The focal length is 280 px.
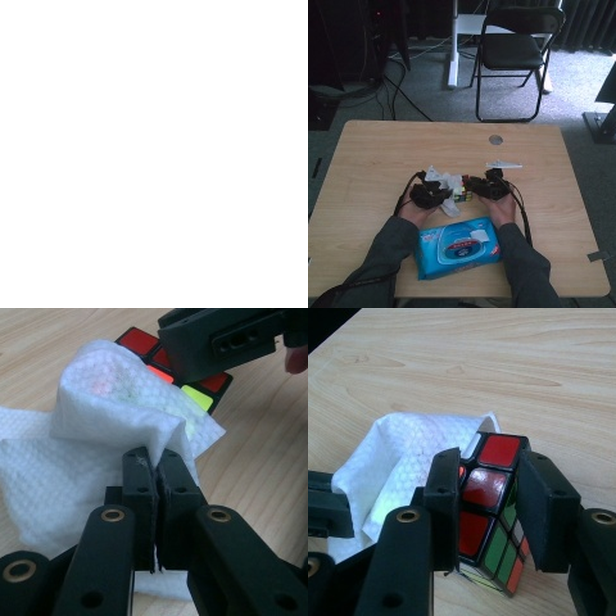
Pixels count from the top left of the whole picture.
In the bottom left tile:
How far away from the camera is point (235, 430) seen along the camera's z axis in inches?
7.51

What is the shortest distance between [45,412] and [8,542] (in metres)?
0.081

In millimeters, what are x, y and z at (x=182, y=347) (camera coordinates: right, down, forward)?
(11, -44, 109)

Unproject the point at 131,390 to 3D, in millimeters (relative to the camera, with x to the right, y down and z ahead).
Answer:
(-9, -27, 105)

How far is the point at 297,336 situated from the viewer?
0.102 meters

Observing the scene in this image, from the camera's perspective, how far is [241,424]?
19.5cm

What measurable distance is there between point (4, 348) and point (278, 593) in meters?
0.216

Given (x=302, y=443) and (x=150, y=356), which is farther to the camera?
(x=302, y=443)

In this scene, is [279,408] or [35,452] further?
[279,408]

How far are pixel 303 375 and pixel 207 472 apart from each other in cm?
13.1

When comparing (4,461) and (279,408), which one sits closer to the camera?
(4,461)

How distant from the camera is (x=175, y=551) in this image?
0.236 feet

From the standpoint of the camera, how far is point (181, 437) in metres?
0.098

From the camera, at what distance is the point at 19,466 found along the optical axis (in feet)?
0.400

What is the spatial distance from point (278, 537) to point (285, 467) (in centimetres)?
4.7

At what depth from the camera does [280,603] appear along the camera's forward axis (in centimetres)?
5.0

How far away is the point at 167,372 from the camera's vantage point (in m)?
0.124
